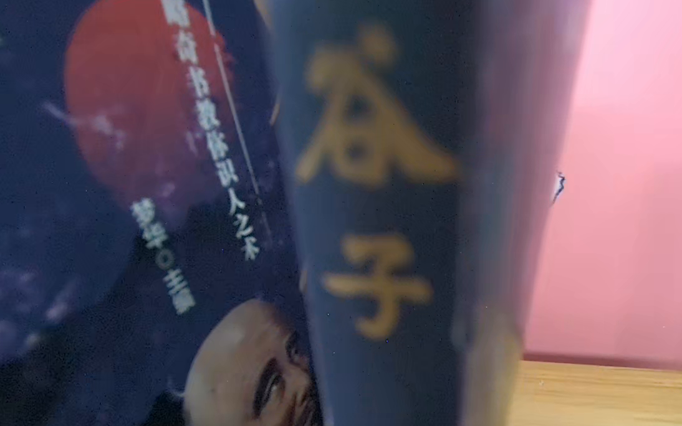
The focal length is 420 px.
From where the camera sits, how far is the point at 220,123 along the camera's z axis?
3.77 inches

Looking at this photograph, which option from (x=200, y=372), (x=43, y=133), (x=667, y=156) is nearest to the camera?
(x=43, y=133)

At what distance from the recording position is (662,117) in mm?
282

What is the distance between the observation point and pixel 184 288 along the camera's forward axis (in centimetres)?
9.0

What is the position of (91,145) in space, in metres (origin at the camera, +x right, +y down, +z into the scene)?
(-0.038, -0.009, 0.076)

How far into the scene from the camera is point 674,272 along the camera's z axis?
30.8cm

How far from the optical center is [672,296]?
12.33 inches

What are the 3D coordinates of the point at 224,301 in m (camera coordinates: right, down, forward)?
(-0.025, 0.019, 0.097)

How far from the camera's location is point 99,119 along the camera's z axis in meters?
0.077

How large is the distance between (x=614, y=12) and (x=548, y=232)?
152mm

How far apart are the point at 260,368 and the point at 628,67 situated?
0.313m

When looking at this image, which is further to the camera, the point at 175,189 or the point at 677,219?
the point at 677,219

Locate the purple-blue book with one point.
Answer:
[385,283]

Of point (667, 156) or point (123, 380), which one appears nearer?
point (123, 380)

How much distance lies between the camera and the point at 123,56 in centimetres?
8.0

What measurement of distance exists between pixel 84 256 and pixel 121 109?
0.92 inches

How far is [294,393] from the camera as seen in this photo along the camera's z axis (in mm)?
113
